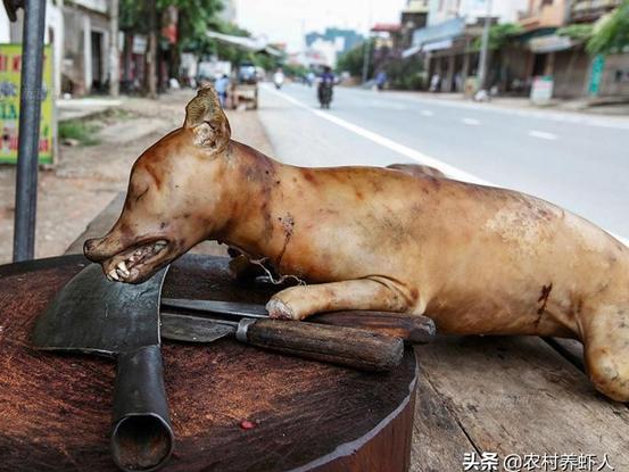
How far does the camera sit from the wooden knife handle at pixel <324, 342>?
approximately 83.5 centimeters

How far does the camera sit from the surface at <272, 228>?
approximately 90.4 centimeters

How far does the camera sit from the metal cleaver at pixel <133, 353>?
approximately 81.6 centimeters

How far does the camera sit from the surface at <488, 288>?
approximately 99.8 centimeters

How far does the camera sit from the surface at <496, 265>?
approximately 99.0 centimeters

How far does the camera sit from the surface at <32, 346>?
approximately 86.7 centimeters

